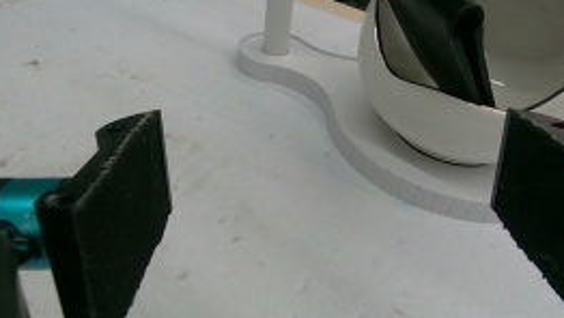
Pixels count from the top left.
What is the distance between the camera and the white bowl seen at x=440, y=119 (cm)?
Approx. 23.2 centimetres
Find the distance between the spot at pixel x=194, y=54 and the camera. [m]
Approx. 0.376 metres
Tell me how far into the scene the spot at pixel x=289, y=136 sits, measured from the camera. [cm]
Approx. 30.4 centimetres
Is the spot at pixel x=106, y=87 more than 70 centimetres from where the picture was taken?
No
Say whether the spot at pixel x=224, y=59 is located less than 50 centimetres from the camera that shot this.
Yes
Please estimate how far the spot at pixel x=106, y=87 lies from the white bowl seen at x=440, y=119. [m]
Approx. 0.226 metres
